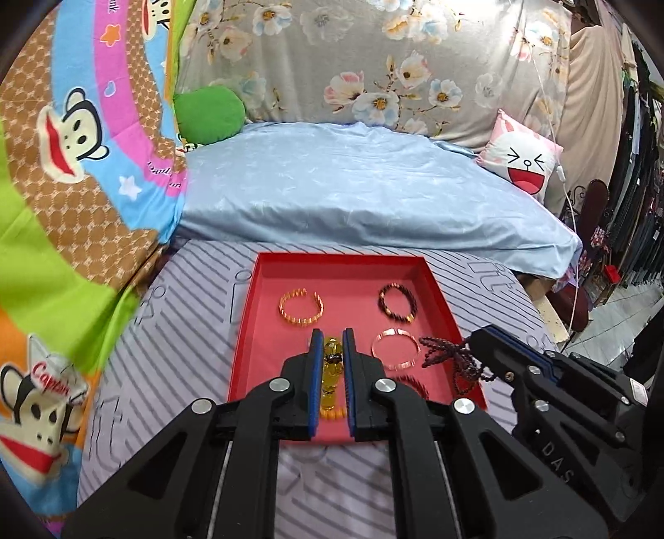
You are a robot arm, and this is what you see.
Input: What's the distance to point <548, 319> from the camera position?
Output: around 0.669 m
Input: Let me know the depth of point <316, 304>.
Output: around 0.341 m
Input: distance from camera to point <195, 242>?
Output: around 0.435 m
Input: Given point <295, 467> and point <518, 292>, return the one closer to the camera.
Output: point <295, 467>
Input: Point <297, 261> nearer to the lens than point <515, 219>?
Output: yes
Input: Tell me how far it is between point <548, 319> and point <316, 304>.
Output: around 0.881 m
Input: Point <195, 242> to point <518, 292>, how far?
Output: around 0.625 m
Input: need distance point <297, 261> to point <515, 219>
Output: around 0.613 m
